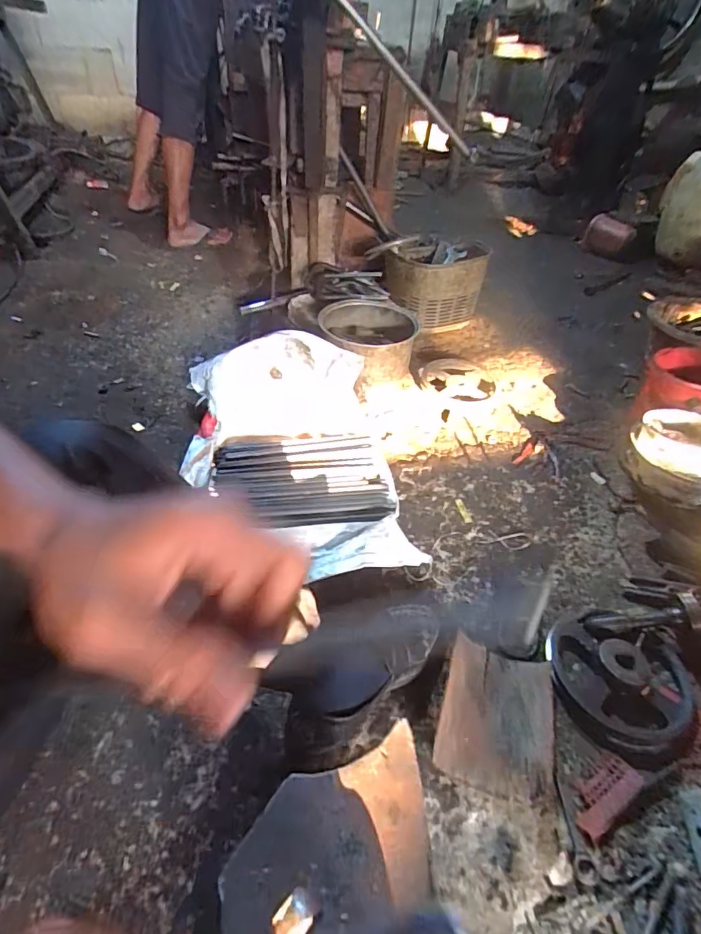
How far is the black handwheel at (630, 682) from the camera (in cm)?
67.2
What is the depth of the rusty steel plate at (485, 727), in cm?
63.2
